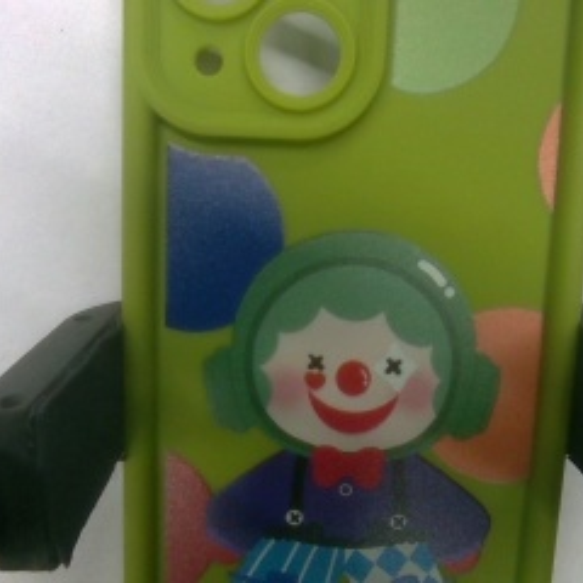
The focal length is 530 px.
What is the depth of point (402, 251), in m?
0.08
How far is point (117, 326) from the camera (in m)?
0.08
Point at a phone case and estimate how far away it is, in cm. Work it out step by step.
Location: (360, 154)
Edges: (125, 291), (579, 291)
Apparent span = 579 - 125 = 454 px
Real span ~ 6.7 cm
Distance = focal length * real span / apparent span = 530 * 6.7 / 454 = 7.8 cm
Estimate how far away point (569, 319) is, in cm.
7.8
